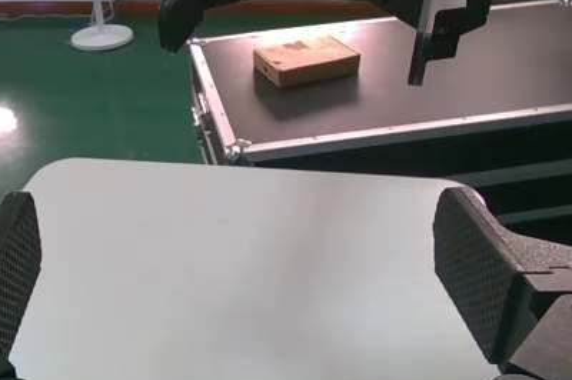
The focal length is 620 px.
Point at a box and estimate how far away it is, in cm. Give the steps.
Location: (306, 62)
Edges: (257, 69), (358, 53)
Span in the image = √((358 − 257)² + (69 − 53)²) = 102 px
Physical span ≈ 25.7 cm
Distance = focal length × physical span / span in the image = 620 × 25.7 / 102 = 156.2 cm
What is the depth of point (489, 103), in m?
1.423
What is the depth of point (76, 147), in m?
2.516
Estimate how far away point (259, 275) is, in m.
0.653
